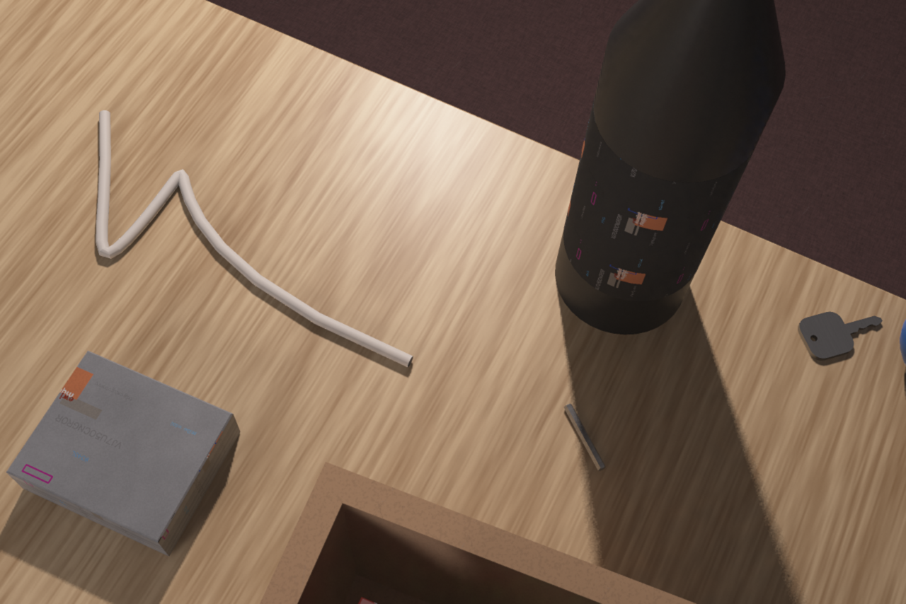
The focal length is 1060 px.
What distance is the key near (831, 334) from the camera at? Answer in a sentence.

The z-distance from the camera to the key near (831, 334) is 59.5 cm.

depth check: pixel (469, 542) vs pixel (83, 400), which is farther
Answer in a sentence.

Ranking pixel (469, 542) and pixel (83, 400) by depth, the farther comes out as pixel (83, 400).

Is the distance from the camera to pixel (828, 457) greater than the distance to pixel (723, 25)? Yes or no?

yes

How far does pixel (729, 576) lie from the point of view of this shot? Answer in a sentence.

Pixel (729, 576) sits 53.2 cm from the camera.

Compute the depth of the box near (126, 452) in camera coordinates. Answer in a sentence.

Seen from the camera, the box near (126, 452) lies at a depth of 52.4 cm.

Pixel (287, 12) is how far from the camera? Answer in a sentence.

The z-distance from the camera to pixel (287, 12) is 189.8 cm.

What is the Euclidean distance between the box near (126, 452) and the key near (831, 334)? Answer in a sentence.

Between the box near (126, 452) and the key near (831, 334), the distance is 38.5 cm.

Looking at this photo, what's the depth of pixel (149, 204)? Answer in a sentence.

The camera depth at pixel (149, 204) is 61.9 cm.

